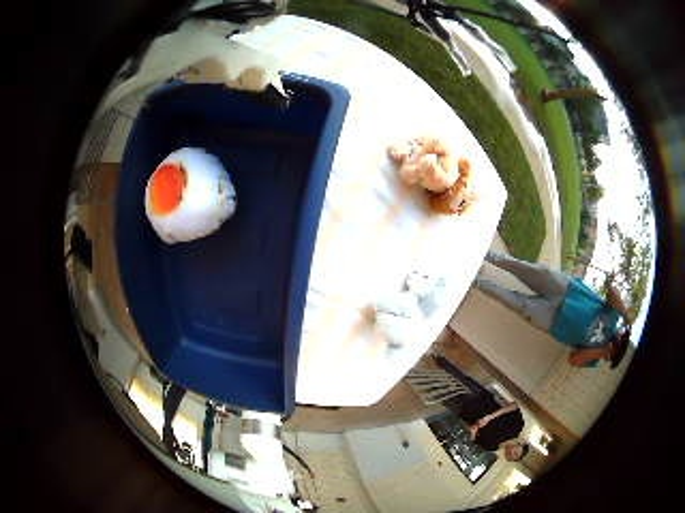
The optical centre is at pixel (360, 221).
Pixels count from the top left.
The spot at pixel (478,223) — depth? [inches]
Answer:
About 12 inches from the camera.
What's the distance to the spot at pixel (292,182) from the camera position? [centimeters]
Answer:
It's 18 centimeters away.
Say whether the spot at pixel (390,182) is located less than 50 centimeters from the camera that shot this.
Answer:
Yes.
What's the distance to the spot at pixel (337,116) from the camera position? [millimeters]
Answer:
I'd say 98 millimeters.
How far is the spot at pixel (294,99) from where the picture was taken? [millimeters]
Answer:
Looks like 103 millimeters.
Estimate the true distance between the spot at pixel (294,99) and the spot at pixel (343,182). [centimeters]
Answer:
Roughly 12 centimeters.
